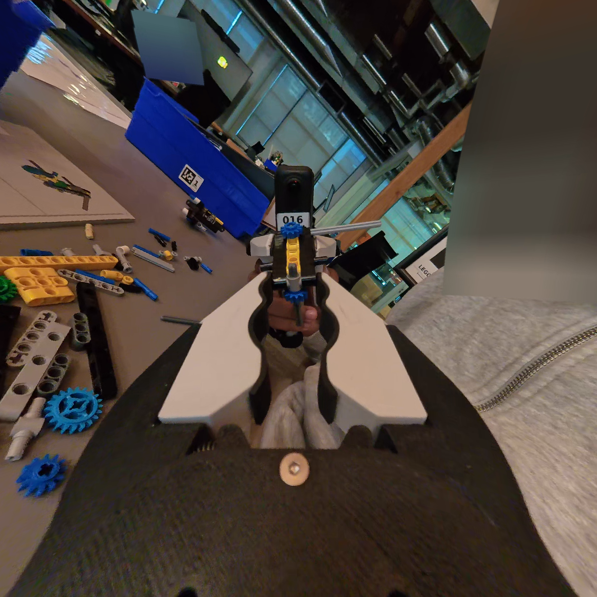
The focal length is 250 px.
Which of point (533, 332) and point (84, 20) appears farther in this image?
point (84, 20)

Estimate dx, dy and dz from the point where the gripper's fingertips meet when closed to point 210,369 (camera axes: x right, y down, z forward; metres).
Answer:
(-0.027, 0.036, -0.077)

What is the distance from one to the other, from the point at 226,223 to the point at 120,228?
0.258 m

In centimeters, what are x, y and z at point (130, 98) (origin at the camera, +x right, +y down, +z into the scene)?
(-141.7, -168.1, 210.8)

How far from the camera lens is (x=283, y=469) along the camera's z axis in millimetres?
51

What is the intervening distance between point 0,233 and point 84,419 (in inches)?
5.53

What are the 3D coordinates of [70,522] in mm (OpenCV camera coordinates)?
(-42, 41, 46)

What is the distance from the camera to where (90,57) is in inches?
113.22

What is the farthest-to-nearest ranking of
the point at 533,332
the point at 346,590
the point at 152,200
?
1. the point at 152,200
2. the point at 533,332
3. the point at 346,590

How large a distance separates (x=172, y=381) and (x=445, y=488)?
2.74 inches

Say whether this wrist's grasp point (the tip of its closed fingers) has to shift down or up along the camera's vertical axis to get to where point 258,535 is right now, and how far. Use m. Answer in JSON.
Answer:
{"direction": "down", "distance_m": 0.054}

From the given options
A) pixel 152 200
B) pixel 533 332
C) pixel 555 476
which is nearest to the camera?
pixel 555 476

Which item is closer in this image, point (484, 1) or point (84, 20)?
point (84, 20)

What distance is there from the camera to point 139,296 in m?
0.209

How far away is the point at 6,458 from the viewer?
0.315 ft

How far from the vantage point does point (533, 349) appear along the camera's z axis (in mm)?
177

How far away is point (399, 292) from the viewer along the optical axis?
13.474 ft

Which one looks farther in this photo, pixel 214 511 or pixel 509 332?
pixel 509 332

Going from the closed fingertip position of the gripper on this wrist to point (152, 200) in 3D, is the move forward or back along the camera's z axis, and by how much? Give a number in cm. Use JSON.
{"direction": "forward", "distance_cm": 20.6}

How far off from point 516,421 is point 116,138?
2.051 feet

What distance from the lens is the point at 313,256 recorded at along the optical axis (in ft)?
0.504

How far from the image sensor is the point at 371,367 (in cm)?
7.7

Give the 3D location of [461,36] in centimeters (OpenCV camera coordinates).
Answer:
(131.8, -211.5, 202.5)

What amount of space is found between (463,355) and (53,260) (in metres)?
0.319

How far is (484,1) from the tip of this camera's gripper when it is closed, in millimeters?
2965

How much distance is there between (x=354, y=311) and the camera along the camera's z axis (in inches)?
3.97

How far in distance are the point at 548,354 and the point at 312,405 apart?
171mm
